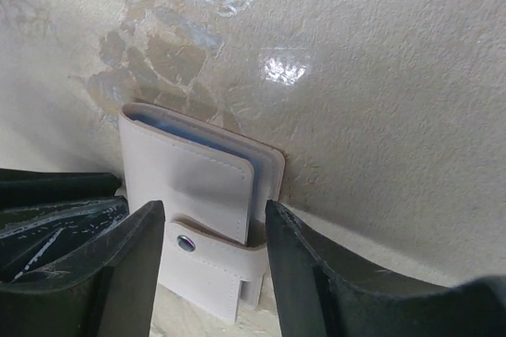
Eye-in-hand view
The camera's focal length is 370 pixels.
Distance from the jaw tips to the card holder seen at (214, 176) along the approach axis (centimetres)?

around 0.7 cm

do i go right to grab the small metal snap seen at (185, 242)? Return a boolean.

false

